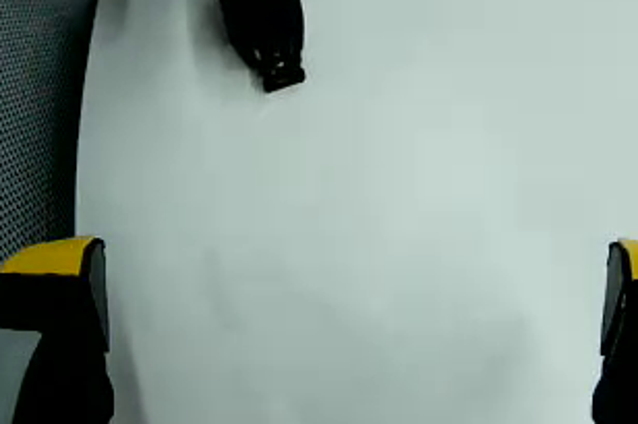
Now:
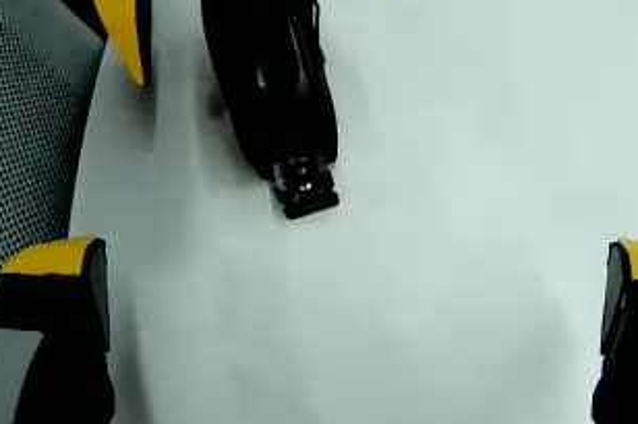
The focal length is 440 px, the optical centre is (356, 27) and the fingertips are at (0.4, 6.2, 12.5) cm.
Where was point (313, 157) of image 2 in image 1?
[285, 42]
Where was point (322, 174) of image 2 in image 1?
[292, 55]
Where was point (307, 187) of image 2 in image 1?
[281, 64]
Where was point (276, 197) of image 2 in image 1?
[256, 73]
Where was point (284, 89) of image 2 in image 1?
out of view
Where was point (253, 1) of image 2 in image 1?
out of view
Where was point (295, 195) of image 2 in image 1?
[272, 70]
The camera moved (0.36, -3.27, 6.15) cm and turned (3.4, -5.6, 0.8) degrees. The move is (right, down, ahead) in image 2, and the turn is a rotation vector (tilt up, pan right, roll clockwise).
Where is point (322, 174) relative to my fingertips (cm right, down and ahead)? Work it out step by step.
Same point in image 1: (292, 55)
Lens distortion: too large to triangulate
Depth ~ 17.8 cm
Right of the camera ~ -1.4 cm
Down from the camera ~ 6.2 cm
Offset = (right, down, depth) - fingertips = (-1.4, 6.2, 17.8) - (0.4, 6.2, 12.5) = (-1.8, 0.0, 5.3) cm
Is that point where the fingertips would close? no
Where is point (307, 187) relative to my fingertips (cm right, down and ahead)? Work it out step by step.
Same point in image 1: (281, 64)
Lens distortion: too large to triangulate
Depth ~ 17.5 cm
Right of the camera ~ -2.0 cm
Down from the camera ~ 6.7 cm
Offset = (right, down, depth) - fingertips = (-2.0, 6.7, 17.5) - (0.4, 6.2, 12.5) = (-2.4, 0.5, 5.0) cm
Is that point where the fingertips would close? no
